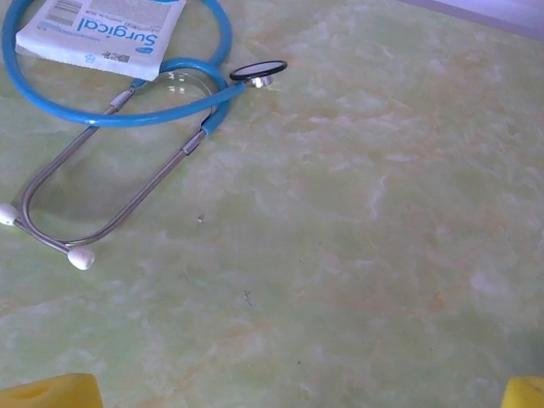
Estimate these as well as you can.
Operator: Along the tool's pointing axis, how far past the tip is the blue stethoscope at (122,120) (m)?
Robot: 0.201
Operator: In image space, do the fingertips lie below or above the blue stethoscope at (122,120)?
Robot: Below.
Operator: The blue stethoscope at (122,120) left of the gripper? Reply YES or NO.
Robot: YES.
